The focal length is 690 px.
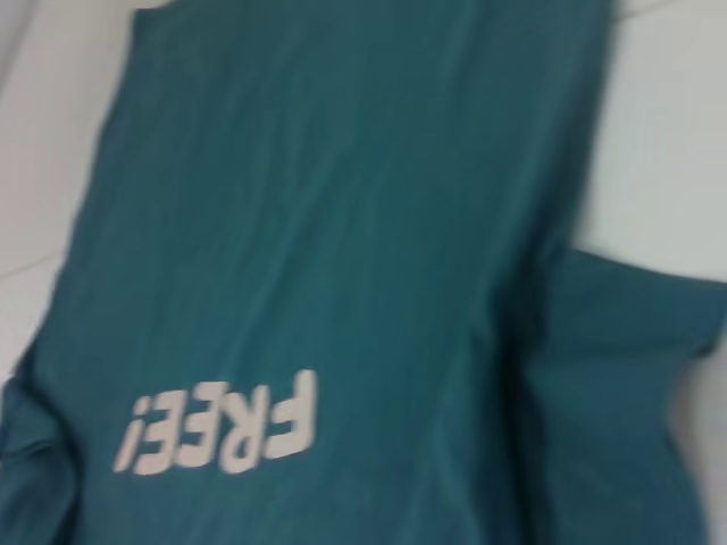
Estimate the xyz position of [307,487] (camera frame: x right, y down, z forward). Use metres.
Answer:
(-0.033, 0.110, 0.359)

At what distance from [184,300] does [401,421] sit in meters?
0.23

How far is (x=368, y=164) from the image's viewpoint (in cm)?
43.8

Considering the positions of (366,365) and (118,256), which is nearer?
(366,365)

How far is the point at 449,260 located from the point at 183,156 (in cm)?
31.9

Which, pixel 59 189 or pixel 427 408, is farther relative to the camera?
pixel 59 189

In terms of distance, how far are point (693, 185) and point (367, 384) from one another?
0.597 ft

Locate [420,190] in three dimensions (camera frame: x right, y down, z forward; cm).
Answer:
(3.0, -5.0, 39.9)

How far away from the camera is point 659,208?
12.09 inches

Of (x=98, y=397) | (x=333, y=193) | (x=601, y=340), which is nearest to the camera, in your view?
(x=601, y=340)

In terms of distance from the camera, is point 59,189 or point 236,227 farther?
point 59,189

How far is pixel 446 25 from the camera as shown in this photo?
0.45 metres

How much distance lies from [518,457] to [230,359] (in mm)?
213

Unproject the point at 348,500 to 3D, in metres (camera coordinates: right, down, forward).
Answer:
(-0.011, 0.111, 0.340)

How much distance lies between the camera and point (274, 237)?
46.6 centimetres

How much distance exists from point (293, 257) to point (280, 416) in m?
0.11

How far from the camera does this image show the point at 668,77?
1.087 ft

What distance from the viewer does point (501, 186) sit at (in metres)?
0.36

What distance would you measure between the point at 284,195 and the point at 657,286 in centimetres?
26.8

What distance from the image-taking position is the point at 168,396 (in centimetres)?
46.3

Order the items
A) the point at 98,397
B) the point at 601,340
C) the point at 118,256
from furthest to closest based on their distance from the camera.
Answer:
the point at 118,256 > the point at 98,397 > the point at 601,340

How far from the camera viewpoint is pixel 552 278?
0.32 meters

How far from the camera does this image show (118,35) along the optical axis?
32.11 inches
